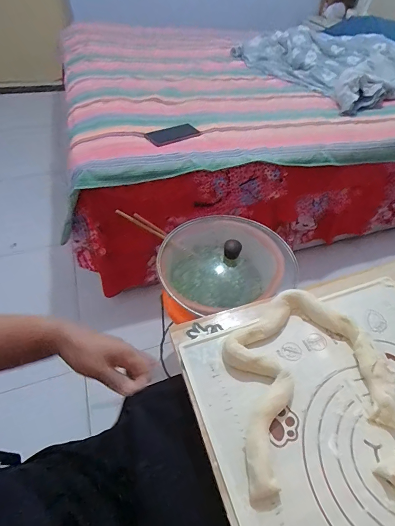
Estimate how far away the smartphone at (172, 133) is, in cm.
98.2
